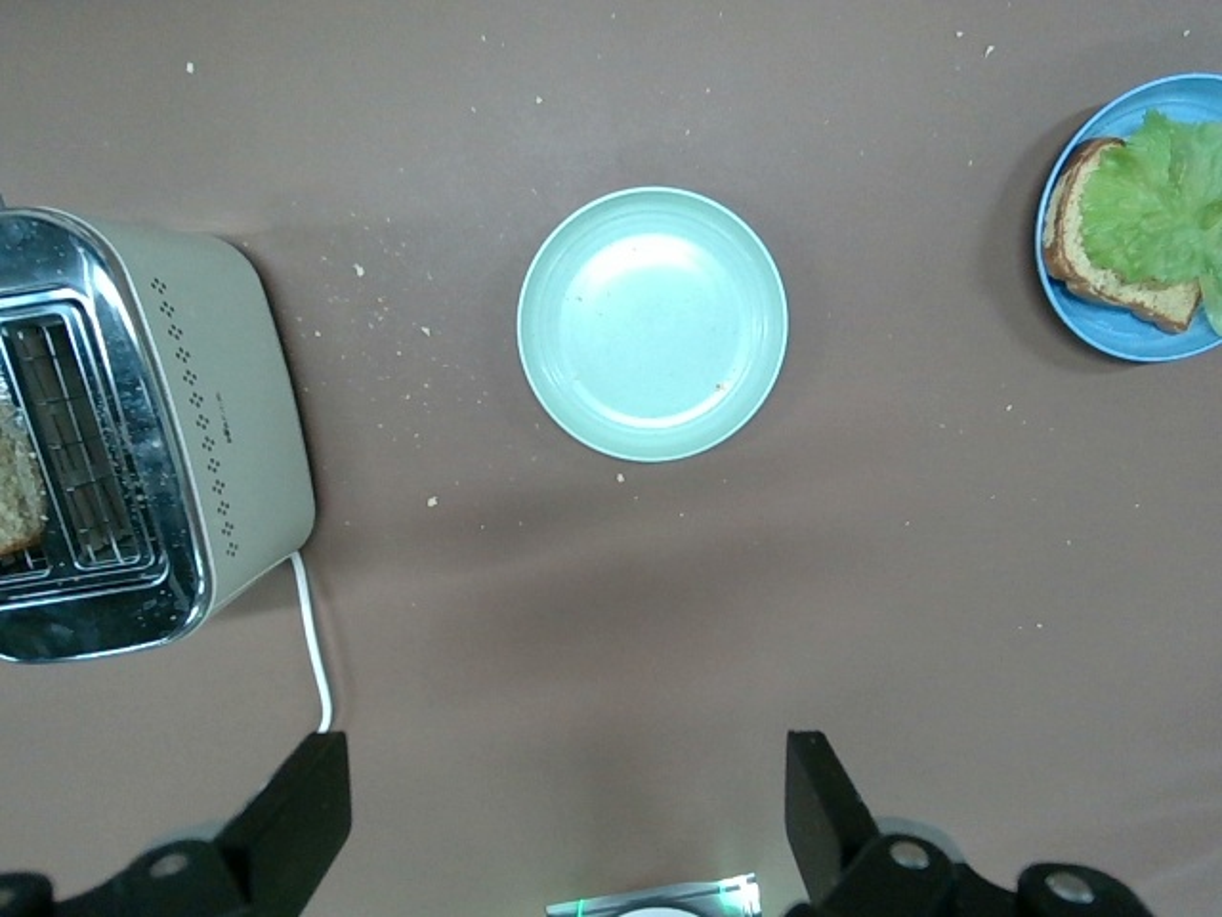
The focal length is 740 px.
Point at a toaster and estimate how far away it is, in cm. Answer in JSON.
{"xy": [146, 386], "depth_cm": 39.0}
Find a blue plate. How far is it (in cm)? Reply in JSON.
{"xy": [652, 310], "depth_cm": 55.6}
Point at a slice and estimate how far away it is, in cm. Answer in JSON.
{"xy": [1165, 304], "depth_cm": 53.7}
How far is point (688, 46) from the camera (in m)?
0.522
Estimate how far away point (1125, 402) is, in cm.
58.2
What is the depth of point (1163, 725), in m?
0.641
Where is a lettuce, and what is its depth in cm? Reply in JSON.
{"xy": [1152, 199], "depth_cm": 51.3}
